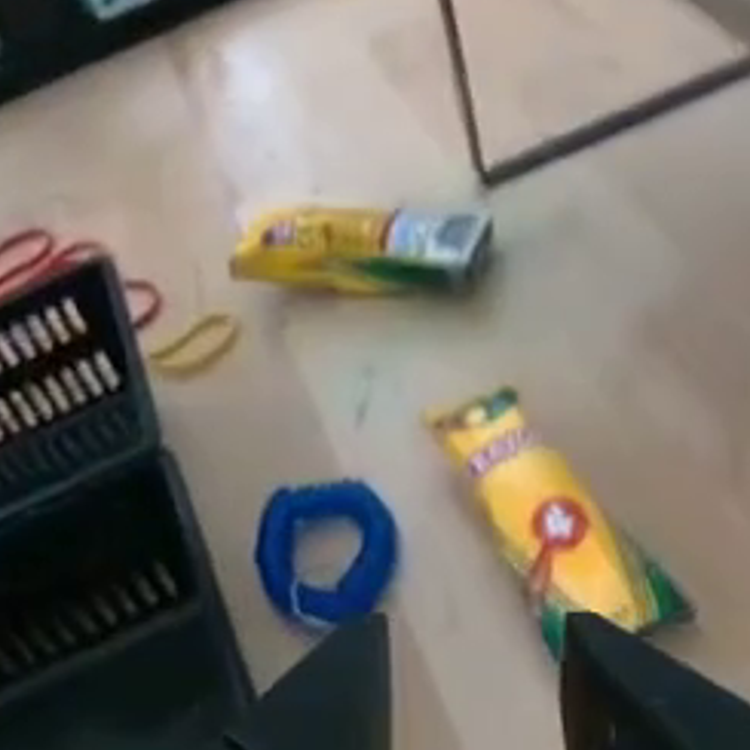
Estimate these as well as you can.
Q1. The yellow crayon pack near (375, 252) length?
A1. 9.5 centimeters

Q2. How wide should I open the fingers to get around the yellow crayon pack near (375, 252)?
A2. 3.0 centimeters

Q3. Which has more distance from the camera: the yellow crayon pack near (375, 252) or the yellow packet near (586, 567)?
A3. The yellow crayon pack

Q4. how far is it the yellow crayon pack near (375, 252) to the yellow packet near (586, 567)
A4. 15.9 centimeters

